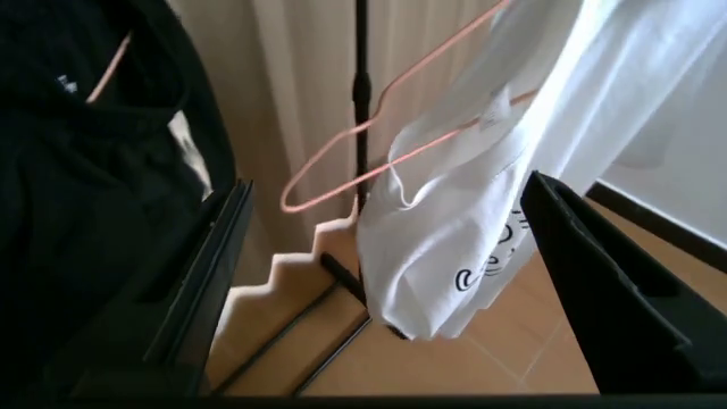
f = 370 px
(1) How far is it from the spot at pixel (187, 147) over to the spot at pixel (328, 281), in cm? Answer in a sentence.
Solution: The 3D distance between the spot at pixel (187, 147) and the spot at pixel (328, 281) comes to 92.4 cm.
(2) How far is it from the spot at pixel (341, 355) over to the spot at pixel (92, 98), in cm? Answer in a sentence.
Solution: The 3D distance between the spot at pixel (341, 355) and the spot at pixel (92, 98) comes to 99.9 cm.
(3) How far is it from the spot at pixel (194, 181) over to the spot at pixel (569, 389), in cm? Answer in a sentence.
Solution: The 3D distance between the spot at pixel (194, 181) and the spot at pixel (569, 389) comes to 114.9 cm.
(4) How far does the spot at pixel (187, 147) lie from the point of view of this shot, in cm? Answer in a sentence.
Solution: From the viewpoint of this photo, the spot at pixel (187, 147) is 39.9 cm away.
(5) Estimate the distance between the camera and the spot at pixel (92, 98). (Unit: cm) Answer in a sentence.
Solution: The spot at pixel (92, 98) appears at a camera distance of 32.8 cm.
